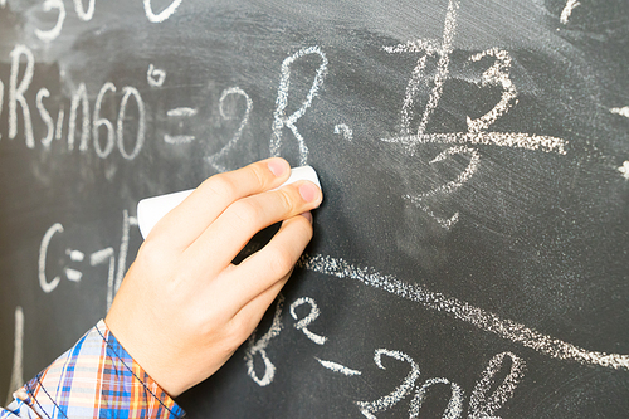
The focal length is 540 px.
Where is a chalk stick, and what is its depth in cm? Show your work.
Pixel: (174, 199)
Opposite edges: (137, 214), (315, 171)
Span in pixels = √((315 − 137)² + (214 − 171)²) = 183 px
Physical span ≈ 10.0 cm
Depth = focal length × physical span ÷ span in pixels = 540 × 10.0 ÷ 183 = 29.5 cm
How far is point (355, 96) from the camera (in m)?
0.297
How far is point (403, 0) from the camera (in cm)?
27.4
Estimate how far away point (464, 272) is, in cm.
27.3
